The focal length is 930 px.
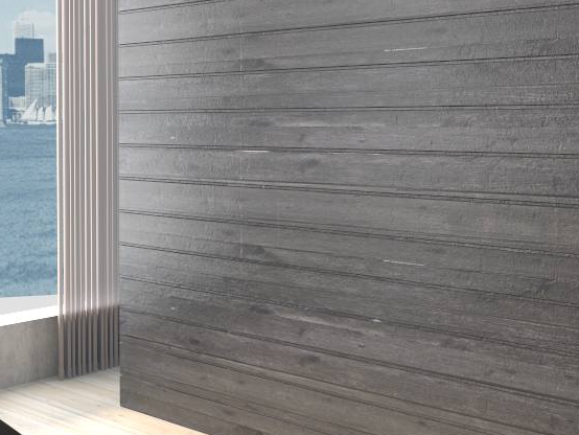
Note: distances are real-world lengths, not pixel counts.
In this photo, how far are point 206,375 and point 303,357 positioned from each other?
1.52 ft

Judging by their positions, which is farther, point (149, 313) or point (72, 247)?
point (72, 247)

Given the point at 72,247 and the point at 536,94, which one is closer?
the point at 536,94

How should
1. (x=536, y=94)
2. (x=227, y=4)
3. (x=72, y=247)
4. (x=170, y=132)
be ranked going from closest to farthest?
(x=536, y=94), (x=227, y=4), (x=170, y=132), (x=72, y=247)

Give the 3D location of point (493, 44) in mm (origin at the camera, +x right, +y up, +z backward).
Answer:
(547, 464, -2482)

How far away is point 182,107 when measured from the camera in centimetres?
328

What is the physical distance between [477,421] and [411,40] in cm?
108

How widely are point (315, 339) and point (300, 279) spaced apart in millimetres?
191

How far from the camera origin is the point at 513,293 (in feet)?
8.23

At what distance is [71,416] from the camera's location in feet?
11.4

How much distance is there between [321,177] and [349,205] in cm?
14

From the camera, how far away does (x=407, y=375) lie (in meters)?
2.75

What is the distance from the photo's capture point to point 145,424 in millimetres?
3417

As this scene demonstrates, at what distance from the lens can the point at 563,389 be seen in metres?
2.44

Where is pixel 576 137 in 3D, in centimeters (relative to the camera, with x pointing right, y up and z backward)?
(72, 20, -236)

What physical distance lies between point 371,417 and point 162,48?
148 centimetres

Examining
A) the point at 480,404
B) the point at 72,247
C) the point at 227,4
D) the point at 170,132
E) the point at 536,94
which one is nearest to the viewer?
the point at 536,94

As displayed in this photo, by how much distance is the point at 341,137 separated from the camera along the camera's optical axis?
9.29 feet

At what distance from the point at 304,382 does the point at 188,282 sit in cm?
59

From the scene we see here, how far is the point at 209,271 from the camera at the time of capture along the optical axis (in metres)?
3.25

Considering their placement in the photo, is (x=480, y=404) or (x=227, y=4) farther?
(x=227, y=4)

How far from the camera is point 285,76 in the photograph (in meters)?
2.96

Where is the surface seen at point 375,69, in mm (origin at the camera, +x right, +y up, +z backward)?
(255, 438, -2732)
